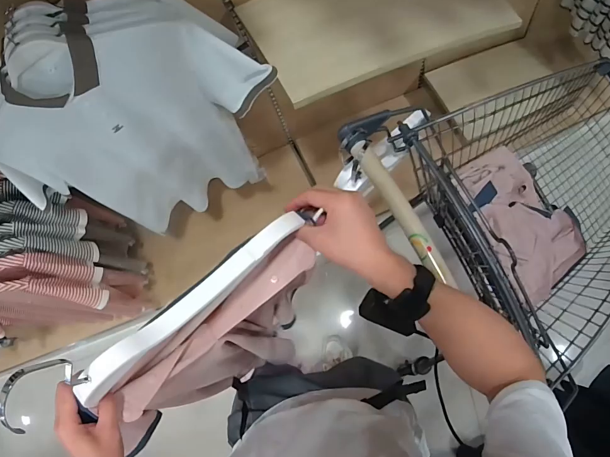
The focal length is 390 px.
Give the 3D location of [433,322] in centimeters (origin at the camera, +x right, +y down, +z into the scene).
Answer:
(14.1, 9.5, 38.8)

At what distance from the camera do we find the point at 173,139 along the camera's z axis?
810 millimetres

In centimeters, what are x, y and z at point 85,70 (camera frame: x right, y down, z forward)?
(-32.7, -26.1, 50.1)

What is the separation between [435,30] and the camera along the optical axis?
65.0cm

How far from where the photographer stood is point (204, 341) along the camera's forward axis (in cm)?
43.4

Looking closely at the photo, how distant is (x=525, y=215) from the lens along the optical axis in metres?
0.920

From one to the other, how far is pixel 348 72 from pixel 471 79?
89.9 cm

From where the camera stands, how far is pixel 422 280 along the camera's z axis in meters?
0.385

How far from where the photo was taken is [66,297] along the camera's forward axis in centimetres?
74.9

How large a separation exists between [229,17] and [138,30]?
32.0 centimetres

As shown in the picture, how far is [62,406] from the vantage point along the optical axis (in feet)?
0.943

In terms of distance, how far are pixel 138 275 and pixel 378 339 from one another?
35.44 inches

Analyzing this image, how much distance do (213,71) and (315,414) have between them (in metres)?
0.570

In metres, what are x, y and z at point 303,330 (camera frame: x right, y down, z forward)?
(0.004, 0.397, 1.485)

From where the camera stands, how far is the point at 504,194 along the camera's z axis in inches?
36.94

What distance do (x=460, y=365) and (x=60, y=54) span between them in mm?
691

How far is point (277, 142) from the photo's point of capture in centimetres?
139.1
